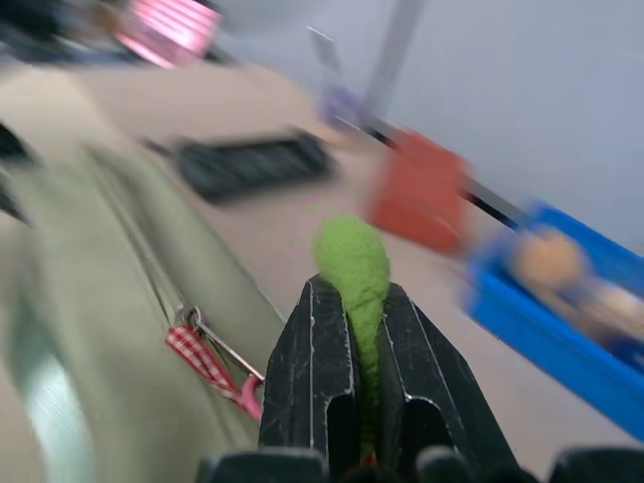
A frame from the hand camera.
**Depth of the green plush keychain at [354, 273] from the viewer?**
8.1 centimeters

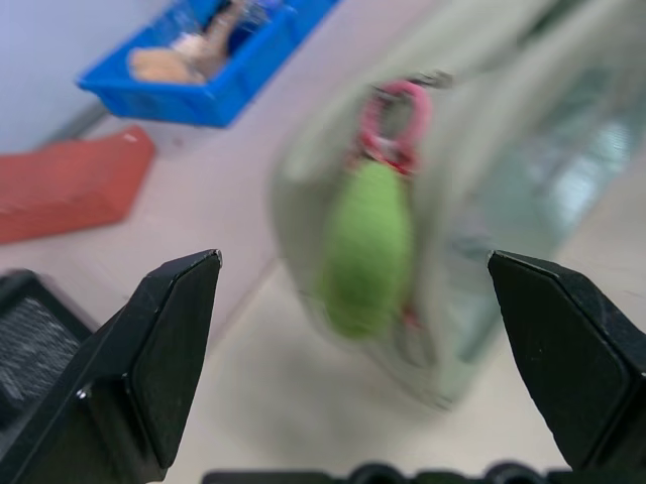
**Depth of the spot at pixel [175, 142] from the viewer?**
46.4 centimeters

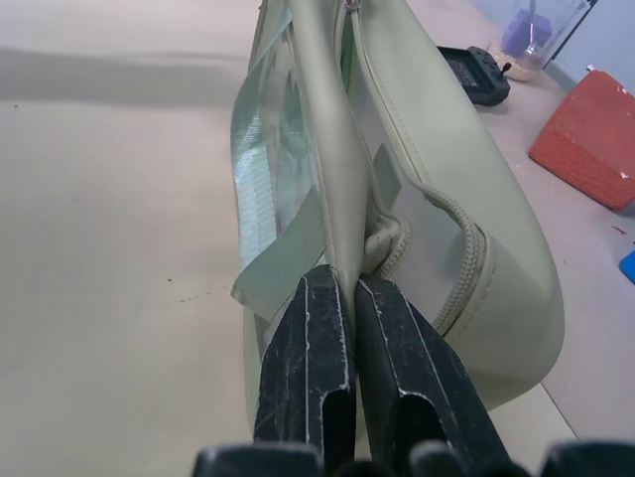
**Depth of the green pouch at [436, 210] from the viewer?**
10.5 centimeters

